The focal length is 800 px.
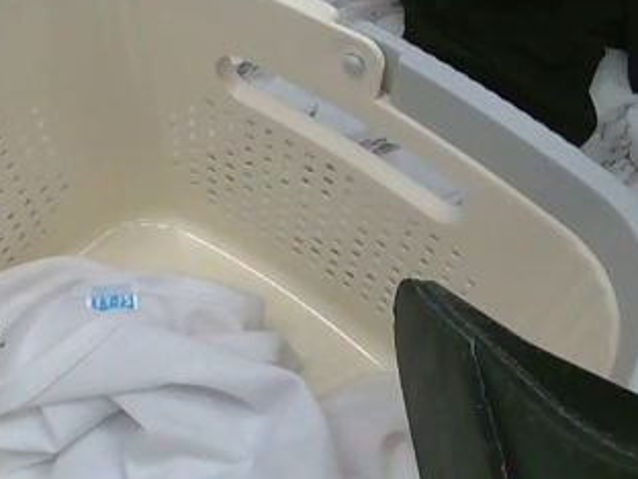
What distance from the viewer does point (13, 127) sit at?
333 mm

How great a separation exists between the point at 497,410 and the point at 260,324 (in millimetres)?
295

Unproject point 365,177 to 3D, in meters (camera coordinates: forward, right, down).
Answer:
(0.325, 0.018, -0.025)

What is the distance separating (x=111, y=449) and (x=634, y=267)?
22.3 cm

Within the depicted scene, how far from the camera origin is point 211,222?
43.1 cm

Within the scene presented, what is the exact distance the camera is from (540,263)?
0.927 ft

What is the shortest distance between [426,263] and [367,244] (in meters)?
0.031

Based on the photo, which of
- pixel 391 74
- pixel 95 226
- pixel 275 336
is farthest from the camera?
pixel 95 226

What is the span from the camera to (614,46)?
538mm

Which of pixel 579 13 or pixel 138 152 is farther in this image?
pixel 579 13

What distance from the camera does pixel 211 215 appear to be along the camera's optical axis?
16.72 inches

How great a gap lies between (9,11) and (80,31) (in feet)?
0.113

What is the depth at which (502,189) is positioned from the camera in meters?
0.276

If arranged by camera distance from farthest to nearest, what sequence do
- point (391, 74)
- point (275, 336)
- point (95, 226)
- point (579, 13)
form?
point (579, 13) → point (95, 226) → point (275, 336) → point (391, 74)

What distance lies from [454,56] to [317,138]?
0.634ft

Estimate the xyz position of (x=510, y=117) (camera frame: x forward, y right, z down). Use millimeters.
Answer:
(261, 60, -39)

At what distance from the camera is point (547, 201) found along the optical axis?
0.875 ft

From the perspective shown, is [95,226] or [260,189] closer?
[260,189]

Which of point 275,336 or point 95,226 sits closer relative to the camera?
point 275,336

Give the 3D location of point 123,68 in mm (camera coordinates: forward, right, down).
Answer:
(346, -87, -76)

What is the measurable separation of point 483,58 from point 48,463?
332 millimetres

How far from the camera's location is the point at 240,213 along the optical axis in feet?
1.339

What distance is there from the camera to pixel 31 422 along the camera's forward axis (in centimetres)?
34.8
